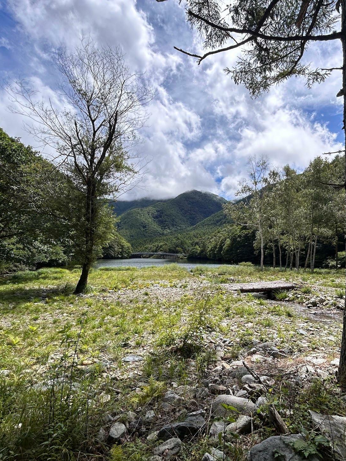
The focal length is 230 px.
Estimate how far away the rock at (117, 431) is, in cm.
256.1
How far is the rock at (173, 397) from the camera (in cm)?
324.4
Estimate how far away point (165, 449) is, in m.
2.311
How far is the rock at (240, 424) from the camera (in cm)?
251.0
